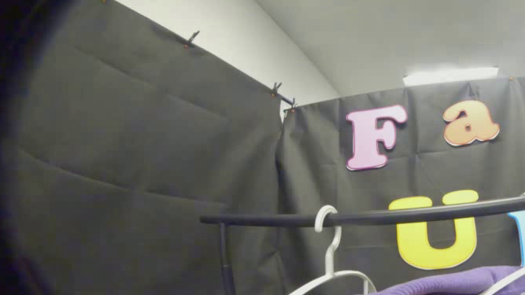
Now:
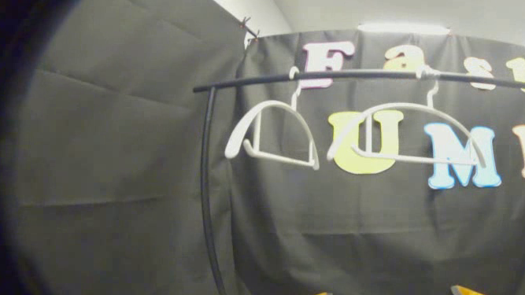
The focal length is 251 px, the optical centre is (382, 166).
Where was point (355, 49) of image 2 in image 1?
[407, 115]
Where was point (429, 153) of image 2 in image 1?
[514, 237]
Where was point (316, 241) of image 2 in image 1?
out of view
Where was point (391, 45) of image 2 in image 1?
[448, 103]
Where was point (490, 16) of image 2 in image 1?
out of view
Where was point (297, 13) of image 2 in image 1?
[337, 72]
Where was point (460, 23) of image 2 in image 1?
[512, 59]
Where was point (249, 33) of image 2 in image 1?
[285, 102]
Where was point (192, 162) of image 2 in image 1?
[235, 259]
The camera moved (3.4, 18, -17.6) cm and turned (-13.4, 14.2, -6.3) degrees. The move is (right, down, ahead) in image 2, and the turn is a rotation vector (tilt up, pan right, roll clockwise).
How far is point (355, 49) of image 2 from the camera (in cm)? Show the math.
Same point in image 1: (407, 115)
Lens distortion: too large to triangulate
Depth by eye ~ 122.8 cm
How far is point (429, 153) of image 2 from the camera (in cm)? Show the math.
Same point in image 1: (514, 237)
Lens distortion: too large to triangulate
Depth by eye ~ 107.4 cm
